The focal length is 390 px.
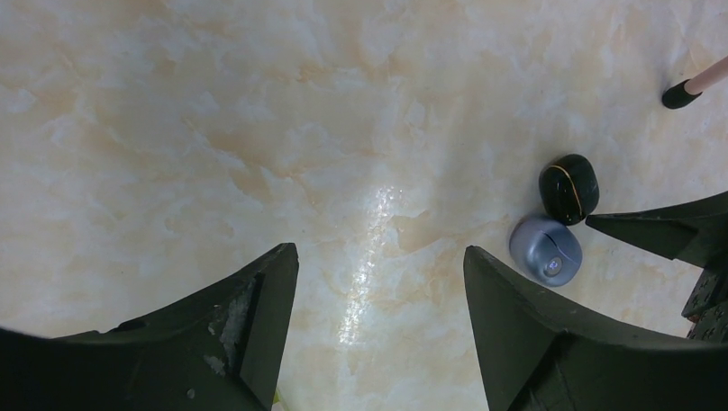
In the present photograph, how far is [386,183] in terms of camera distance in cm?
25.7

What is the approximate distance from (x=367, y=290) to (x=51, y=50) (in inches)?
8.40

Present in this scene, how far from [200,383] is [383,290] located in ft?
0.673

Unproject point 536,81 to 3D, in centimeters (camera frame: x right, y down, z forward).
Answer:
(12.9, -9.3, 28.5)

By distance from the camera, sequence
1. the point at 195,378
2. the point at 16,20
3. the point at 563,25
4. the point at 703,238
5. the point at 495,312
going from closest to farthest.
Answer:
the point at 195,378, the point at 495,312, the point at 16,20, the point at 703,238, the point at 563,25

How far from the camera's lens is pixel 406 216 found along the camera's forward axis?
0.267 meters

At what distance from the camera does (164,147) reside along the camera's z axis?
8.19 inches

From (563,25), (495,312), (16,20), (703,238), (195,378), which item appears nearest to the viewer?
(195,378)

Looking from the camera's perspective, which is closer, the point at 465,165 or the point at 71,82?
the point at 71,82

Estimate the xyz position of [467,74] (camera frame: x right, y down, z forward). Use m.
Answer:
(0.071, -0.090, 0.263)

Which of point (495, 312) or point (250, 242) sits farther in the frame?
point (250, 242)

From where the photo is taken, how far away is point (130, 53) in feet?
0.641

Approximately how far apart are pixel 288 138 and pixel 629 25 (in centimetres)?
29.2

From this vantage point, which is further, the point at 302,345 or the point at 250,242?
the point at 302,345

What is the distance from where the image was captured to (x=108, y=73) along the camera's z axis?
7.63 inches

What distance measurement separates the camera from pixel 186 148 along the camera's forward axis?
0.212 meters

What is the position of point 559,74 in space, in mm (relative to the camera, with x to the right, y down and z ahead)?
(150, -101, 291)

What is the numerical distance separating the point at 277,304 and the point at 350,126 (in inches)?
5.65

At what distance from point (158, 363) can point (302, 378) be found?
223mm

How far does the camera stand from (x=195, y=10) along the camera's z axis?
7.94 inches

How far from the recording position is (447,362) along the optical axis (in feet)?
0.997

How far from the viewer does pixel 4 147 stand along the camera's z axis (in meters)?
0.185

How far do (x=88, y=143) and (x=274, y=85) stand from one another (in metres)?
0.097
